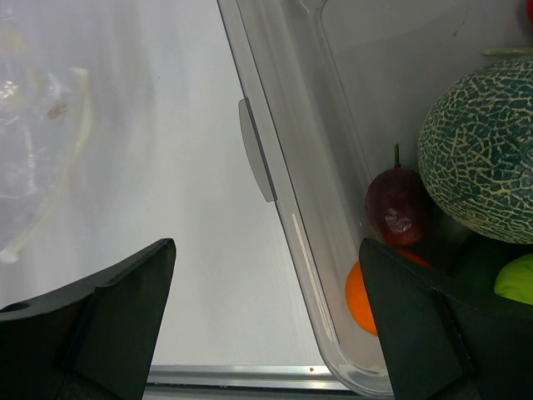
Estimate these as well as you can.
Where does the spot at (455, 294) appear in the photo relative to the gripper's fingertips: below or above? Below
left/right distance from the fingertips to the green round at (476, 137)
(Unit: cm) Right 11.9cm
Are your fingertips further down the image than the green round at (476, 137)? Yes
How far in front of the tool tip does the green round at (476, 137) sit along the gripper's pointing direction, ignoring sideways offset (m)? 0.065m
